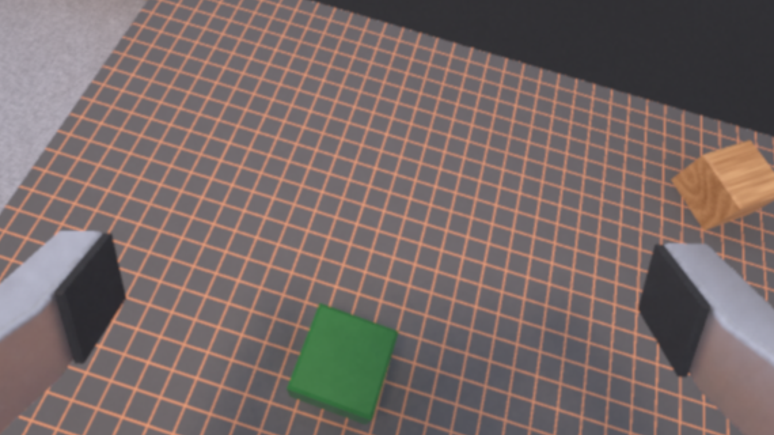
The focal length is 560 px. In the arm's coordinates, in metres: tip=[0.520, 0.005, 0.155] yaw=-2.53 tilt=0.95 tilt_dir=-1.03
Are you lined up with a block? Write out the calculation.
Block: pixel (342, 364)
Going straight down, the gripper lands at: (348, 364)
Gap right in the image ≈ -0.001 m
Gap up in the image ≈ 0.000 m
Image right, in the arm's axes = (cos(yaw), sin(yaw)) = (cos(-2.53), sin(-2.53)) = (-0.819, -0.574)
Image up, in the arm's axes = (-sin(yaw), cos(yaw)) = (0.574, -0.819)
Move = gap right * image right + gap up * image up = -0.001 * (-0.819, -0.574) + 0.000 * (0.574, -0.819) = (0.001, 0.001) m
Target = tip + move = (0.520, 0.005) + (0.001, 0.001) = (0.521, 0.006) m
Length of the move = sqrt(0.001^2 + 0.001^2) = 0.001 m
Lined up (within 0.02 m)? 0.001 < 0.02, so yes
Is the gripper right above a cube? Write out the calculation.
Cube: pixel (728, 184)
Going straight down, the gripper lands at: (348, 364)
Gap right in the image ≈ 0.193 m
Gap up in the image ≈ 0.094 m
Image right, in the arm's axes = (cos(yaw), sin(yaw)) = (cos(-2.53), sin(-2.53)) = (-0.819, -0.574)
Image up, in the arm's axes = (-sin(yaw), cos(yaw)) = (0.574, -0.819)
Move = gap right * image right + gap up * image up = 0.193 * (-0.819, -0.574) + 0.094 * (0.574, -0.819) = (-0.104, -0.188) m
Target = tip + move = (0.520, 0.005) + (-0.104, -0.188) = (0.416, -0.183) m
Length of the move = sqrt((-0.104)^2 + (-0.188)^2) = 0.215 m
Lined up (within 0.02 m)? 0.215 >= 0.02, so no
